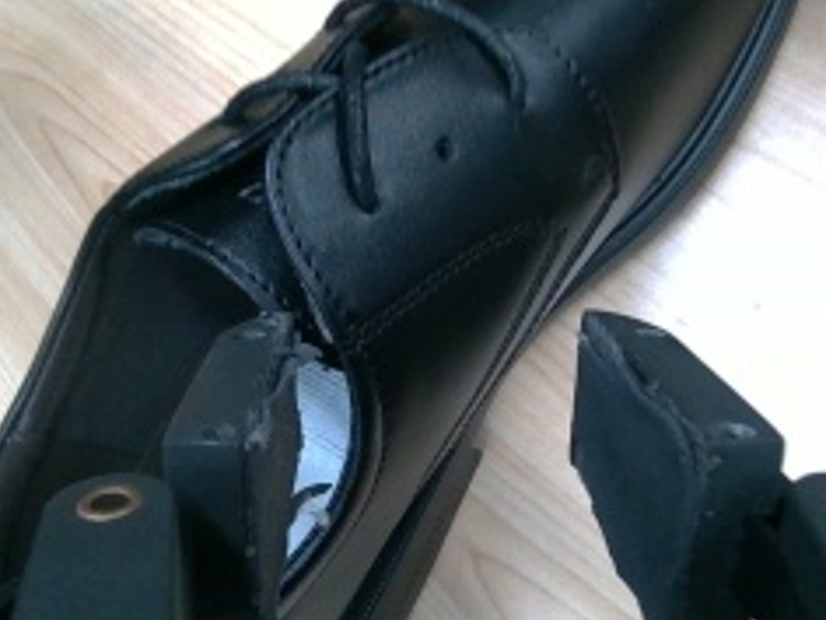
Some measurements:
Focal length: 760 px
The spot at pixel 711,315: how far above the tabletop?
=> 0.0in
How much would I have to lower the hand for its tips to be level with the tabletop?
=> 3.8in
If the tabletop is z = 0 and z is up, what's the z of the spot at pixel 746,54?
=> 0.7in
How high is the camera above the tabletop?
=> 8.0in
